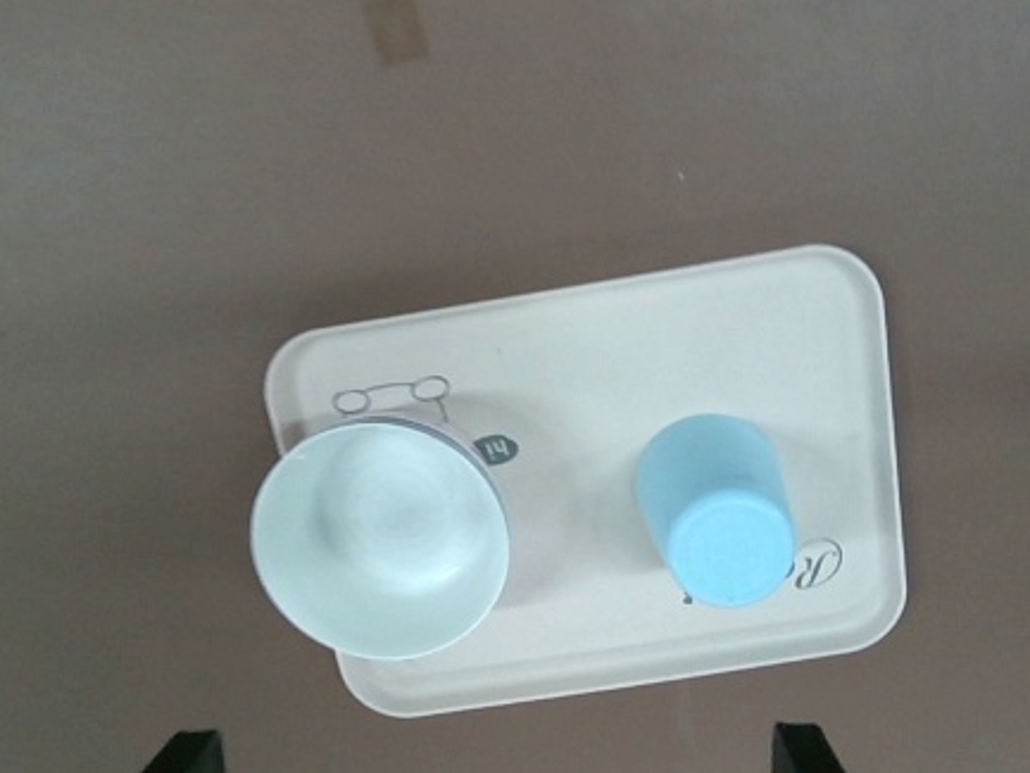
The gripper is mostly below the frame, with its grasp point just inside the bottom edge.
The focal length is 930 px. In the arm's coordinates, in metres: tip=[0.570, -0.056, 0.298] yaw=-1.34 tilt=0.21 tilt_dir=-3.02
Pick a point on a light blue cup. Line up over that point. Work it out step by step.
Light blue cup: pixel (710, 491)
Where the gripper would land: (554, 339)
Offset right in the picture ~ 0.068 m
Offset up in the picture ~ -0.049 m
Picture right, in the arm's axes = (cos(yaw), sin(yaw)) = (cos(-1.34), sin(-1.34)) = (0.229, -0.973)
Picture up, in the arm's axes = (-sin(yaw), cos(yaw)) = (0.973, 0.229)
Move = offset right * picture right + offset up * picture up = 0.068 * (0.229, -0.973) + (-0.049) * (0.973, 0.229) = (-0.032, -0.077) m
Target = tip + move = (0.570, -0.056) + (-0.032, -0.077) = (0.538, -0.133) m
Distance to move = sqrt((-0.032)**2 + (-0.077)**2) = 0.083 m
Lined up already (within 0.02 m)? 0.083 >= 0.02, so no
